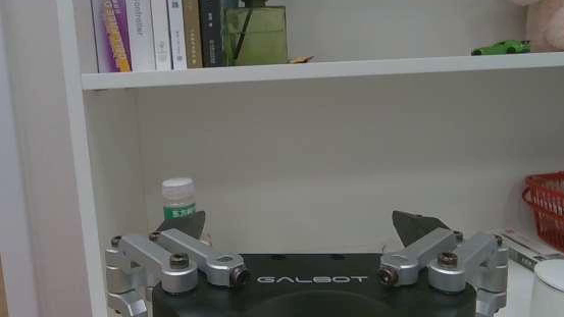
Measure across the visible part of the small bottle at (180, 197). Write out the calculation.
True size ≈ 3.8 cm
Endpoints: (166, 199), (194, 197)
Apparent size = sqrt((194 - 166)^2 + (199 - 197)^2) = 28 px
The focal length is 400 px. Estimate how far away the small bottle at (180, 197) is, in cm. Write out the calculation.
Depth = focal length * true size / apparent size = 400 * 3.8 / 28 = 54.3 cm
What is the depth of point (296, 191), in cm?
75.7
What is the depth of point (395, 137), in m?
0.762
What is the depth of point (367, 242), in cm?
77.9
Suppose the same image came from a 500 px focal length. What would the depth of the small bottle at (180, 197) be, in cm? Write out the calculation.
Depth = focal length * true size / apparent size = 500 * 3.8 / 28 = 67.9 cm
